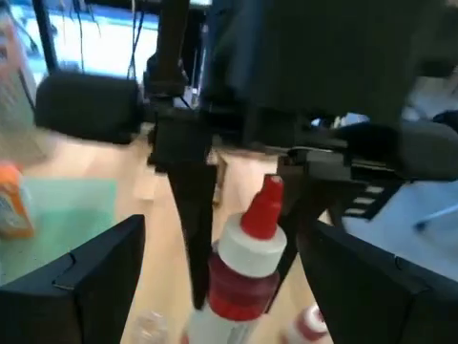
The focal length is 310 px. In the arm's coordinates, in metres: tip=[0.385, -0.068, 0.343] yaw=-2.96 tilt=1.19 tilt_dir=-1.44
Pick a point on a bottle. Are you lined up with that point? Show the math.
Bottle: at (241, 258)
Going straight down, the gripper lands at: (199, 295)
Gap right in the image: about 0.013 m
Gap up in the image: about 0.002 m
Image right, in the arm's axes = (cos(yaw), sin(yaw)) = (cos(-2.96), sin(-2.96)) = (-0.984, -0.181)
Image up, in the arm's axes = (-sin(yaw), cos(yaw)) = (0.181, -0.984)
Move = gap right * image right + gap up * image up = 0.013 * (-0.984, -0.181) + 0.002 * (0.181, -0.984) = (-0.012, -0.004) m
New position = tip + move = (0.385, -0.068) + (-0.012, -0.004) = (0.373, -0.072) m
Distance to move = sqrt((-0.012)^2 + (-0.004)^2) = 0.013 m
Lined up (within 0.02 m)? 0.013 < 0.02, so yes
